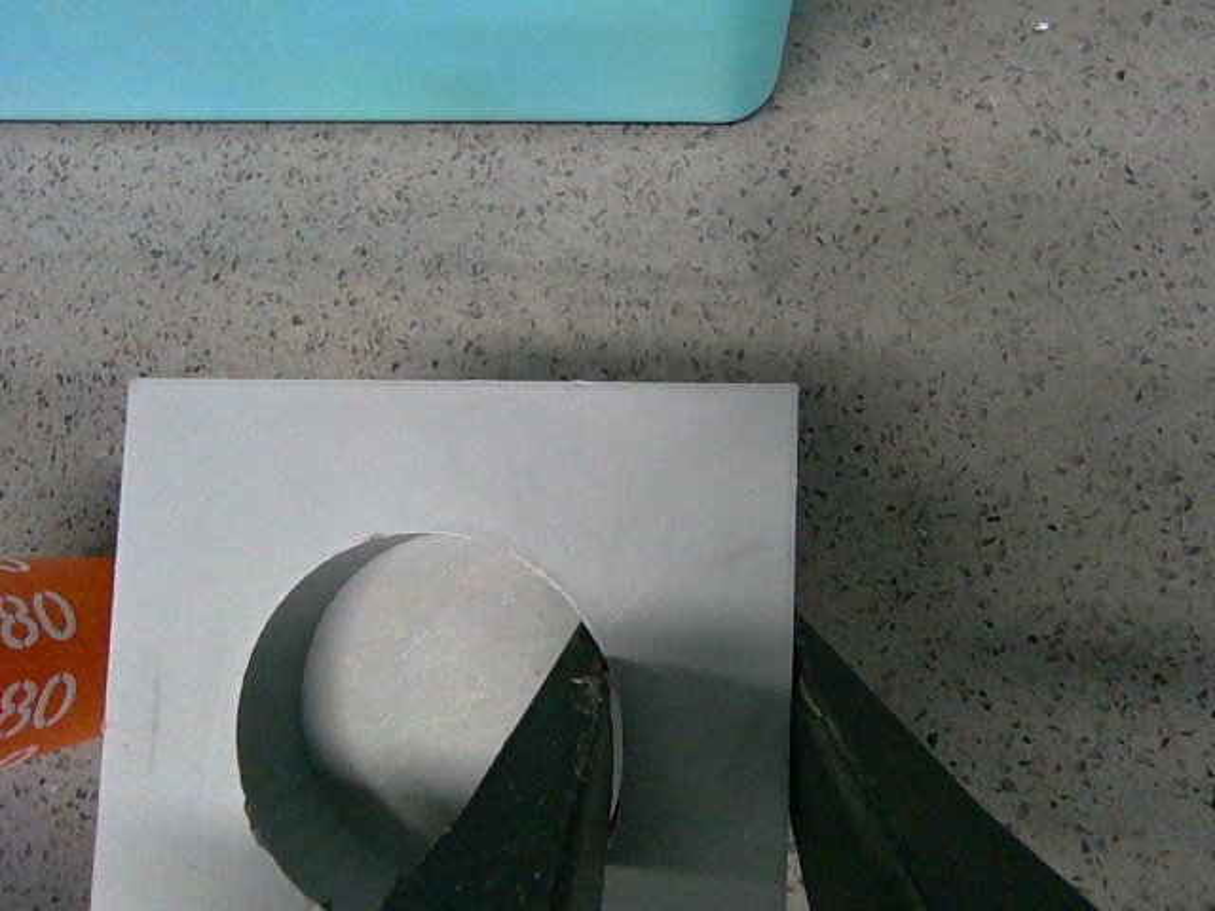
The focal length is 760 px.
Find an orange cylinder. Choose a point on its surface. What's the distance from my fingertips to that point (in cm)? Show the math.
Where the fingertips would meet: pixel (667, 634), depth ≈ 10.0 cm
Orange cylinder: pixel (57, 598), depth ≈ 16.1 cm
Forward = object depth − fingertip depth = 16.1 − 10.0 = 6.1 cm
Right of the fingertips ≈ -12.6 cm
Down from the fingertips ≈ 0.6 cm
Distance = √(forward² + right² + down²) = √(6.1² + (-12.6)² + 0.6²) = 14.0 cm
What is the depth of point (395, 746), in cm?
10.3
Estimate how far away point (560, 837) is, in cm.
6.3
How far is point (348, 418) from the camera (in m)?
0.095
